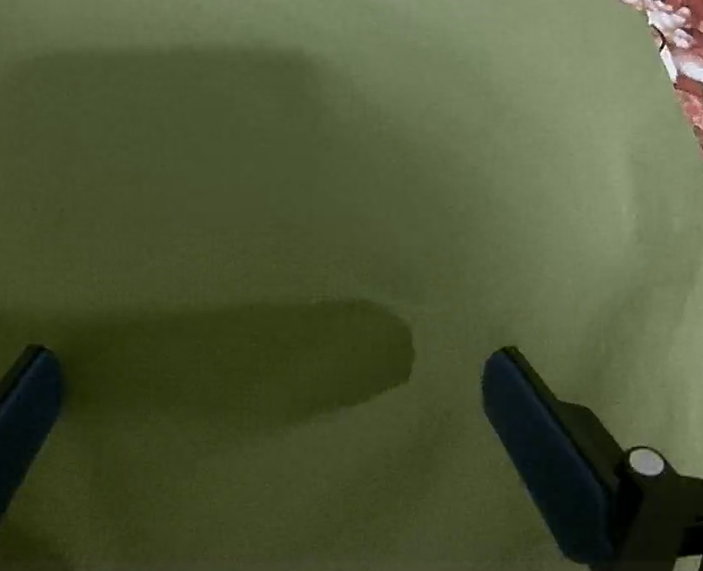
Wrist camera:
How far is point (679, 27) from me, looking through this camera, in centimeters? It's roughly 35.0 cm from the lens.
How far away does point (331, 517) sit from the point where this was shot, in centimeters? Close to 13.0 cm.
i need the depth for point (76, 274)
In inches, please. Around 4.7 in.
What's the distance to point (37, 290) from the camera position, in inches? 4.5 in.
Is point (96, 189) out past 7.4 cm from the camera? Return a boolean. true
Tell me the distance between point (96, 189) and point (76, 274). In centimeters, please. Close to 2.4 cm.
